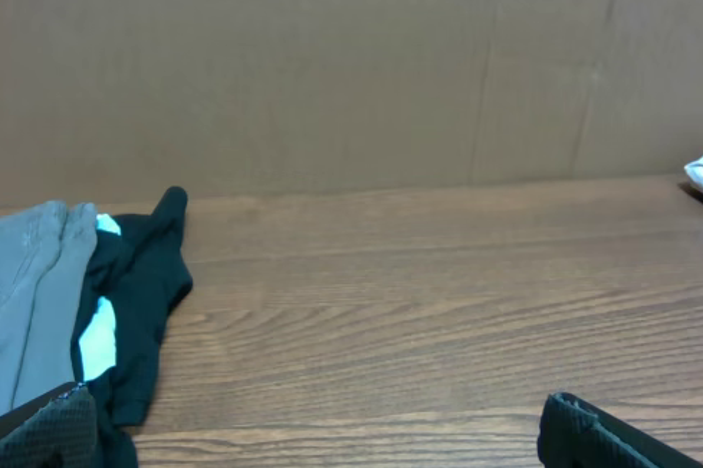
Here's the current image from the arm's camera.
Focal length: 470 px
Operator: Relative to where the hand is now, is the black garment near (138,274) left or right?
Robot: left
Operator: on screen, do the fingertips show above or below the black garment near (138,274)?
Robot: below
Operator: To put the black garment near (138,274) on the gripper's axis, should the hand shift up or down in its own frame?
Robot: down
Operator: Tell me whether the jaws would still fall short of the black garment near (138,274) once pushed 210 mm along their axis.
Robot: yes
